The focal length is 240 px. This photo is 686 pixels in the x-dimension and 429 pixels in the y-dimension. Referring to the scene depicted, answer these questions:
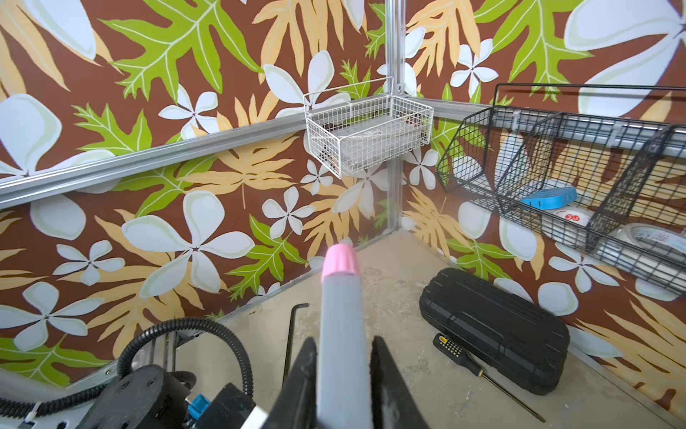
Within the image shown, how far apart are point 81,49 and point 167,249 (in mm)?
351

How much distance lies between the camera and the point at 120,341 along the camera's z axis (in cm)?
56.2

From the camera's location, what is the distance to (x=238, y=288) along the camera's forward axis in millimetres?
673

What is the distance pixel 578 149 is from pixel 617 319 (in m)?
0.293

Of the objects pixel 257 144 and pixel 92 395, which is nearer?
pixel 92 395

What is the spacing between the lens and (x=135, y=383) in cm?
20.2

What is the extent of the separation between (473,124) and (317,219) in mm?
454

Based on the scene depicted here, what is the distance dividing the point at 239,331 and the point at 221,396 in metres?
0.501

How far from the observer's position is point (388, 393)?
6.6cm

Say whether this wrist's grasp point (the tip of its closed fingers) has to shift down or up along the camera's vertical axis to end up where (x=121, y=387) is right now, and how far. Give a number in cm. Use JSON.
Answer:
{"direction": "down", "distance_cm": 8.6}

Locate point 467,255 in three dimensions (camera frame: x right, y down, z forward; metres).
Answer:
(0.348, 0.106, 0.665)

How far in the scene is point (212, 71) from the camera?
454 mm

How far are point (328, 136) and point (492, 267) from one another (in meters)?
0.506

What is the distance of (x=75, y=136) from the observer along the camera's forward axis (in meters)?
0.393

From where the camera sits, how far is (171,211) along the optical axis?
0.510 meters

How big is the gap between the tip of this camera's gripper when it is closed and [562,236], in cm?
37.1

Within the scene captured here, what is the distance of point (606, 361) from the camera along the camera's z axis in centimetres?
45.8

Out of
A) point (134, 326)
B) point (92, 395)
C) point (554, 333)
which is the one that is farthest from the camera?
point (134, 326)

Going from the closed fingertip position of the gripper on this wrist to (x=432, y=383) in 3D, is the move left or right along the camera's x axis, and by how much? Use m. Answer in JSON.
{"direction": "right", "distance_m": 0.172}

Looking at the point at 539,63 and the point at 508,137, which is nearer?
the point at 539,63

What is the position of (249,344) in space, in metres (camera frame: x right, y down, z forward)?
(-0.215, 0.285, 0.562)

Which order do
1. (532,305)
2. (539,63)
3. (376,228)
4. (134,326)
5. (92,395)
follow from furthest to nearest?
(376,228)
(134,326)
(532,305)
(539,63)
(92,395)

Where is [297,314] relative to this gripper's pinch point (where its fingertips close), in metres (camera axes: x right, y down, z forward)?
(-0.112, 0.187, 0.519)

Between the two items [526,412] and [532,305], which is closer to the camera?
[526,412]

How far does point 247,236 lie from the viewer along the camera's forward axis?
0.626m

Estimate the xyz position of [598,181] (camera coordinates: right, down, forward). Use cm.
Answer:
(40.2, -4.8, 37.4)

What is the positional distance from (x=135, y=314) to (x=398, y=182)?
0.779 m
